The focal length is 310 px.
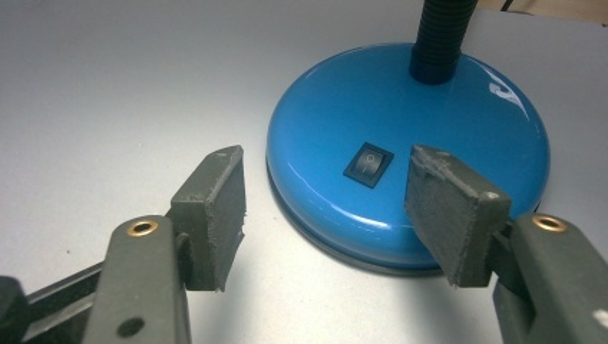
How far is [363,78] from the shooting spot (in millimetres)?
175

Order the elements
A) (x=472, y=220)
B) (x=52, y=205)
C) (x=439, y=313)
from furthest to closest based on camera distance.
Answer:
(x=52, y=205)
(x=439, y=313)
(x=472, y=220)

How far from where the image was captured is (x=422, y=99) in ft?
0.53

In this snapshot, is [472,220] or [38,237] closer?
[472,220]

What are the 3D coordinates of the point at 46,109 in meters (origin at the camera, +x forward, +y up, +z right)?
(0.232, 0.046, -0.192)

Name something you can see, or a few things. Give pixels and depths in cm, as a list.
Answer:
- switch (367, 164): 14.0 cm

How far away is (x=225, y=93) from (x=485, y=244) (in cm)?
18.8

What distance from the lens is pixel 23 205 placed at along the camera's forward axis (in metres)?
0.18

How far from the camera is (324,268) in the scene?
0.469ft

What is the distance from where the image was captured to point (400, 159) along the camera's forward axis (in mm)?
142

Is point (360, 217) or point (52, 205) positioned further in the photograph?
point (52, 205)

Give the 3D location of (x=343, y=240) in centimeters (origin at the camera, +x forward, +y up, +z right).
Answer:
(13.4, -2.9, 1.7)

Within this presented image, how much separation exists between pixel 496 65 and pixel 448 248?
17.7 centimetres

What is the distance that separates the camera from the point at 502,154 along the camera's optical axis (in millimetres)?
140

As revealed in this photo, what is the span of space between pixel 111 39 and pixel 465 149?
11.85 inches

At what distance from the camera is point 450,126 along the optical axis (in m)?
0.15

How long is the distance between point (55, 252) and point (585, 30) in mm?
357

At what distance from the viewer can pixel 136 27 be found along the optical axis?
282 millimetres
